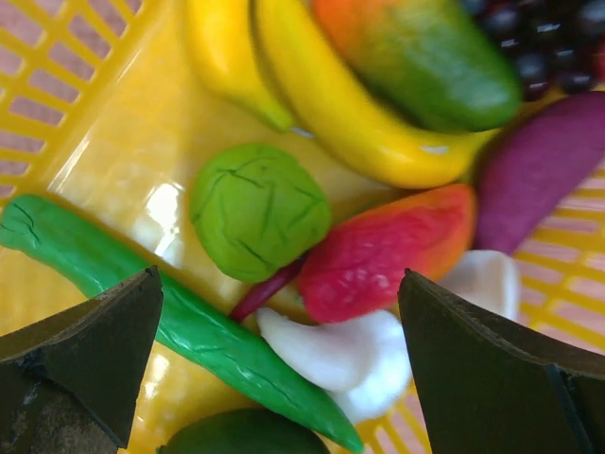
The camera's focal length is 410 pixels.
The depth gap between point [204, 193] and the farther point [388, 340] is 6.2 cm.
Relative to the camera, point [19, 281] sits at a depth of 22.6 cm.
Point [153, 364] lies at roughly 24.3 cm from the camera.
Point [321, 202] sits 20.2 cm from the camera.
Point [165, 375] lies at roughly 24.4 cm from the camera.
